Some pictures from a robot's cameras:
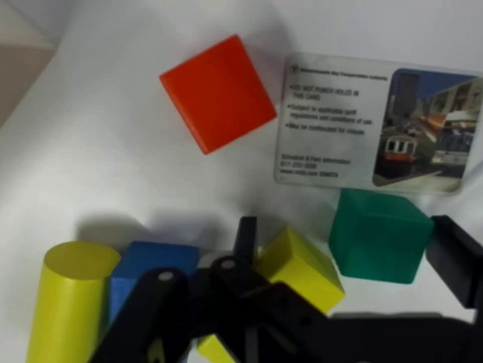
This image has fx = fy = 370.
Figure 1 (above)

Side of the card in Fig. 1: right.
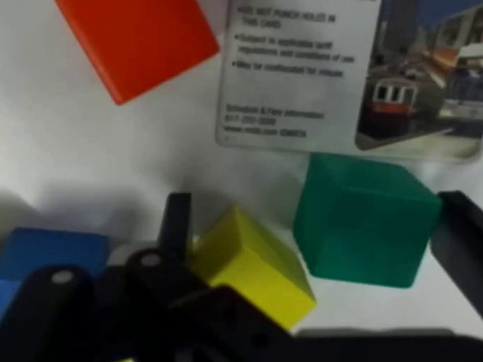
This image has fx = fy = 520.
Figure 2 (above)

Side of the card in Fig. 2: right.
